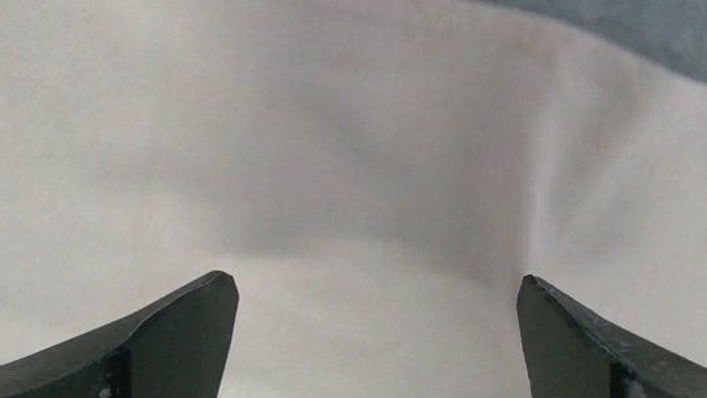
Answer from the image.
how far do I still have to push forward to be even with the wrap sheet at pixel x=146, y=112 About 2 inches
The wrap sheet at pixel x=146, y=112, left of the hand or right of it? Left
